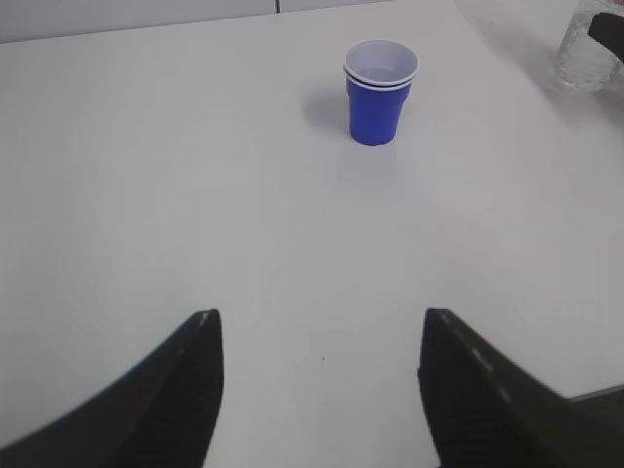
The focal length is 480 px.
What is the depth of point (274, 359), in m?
0.359
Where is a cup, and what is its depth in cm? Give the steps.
Pixel: (380, 67)
Opposite edges: (355, 139), (389, 41)
Apparent span = sqrt((389 - 355)**2 + (139 - 41)**2) = 104 px
Real span ~ 10.1 cm
Distance = focal length * real span / apparent span = 480 * 10.1 / 104 = 46.6 cm
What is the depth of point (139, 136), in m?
0.511
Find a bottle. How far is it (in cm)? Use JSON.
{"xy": [588, 65], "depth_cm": 52.4}
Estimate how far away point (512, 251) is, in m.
0.418
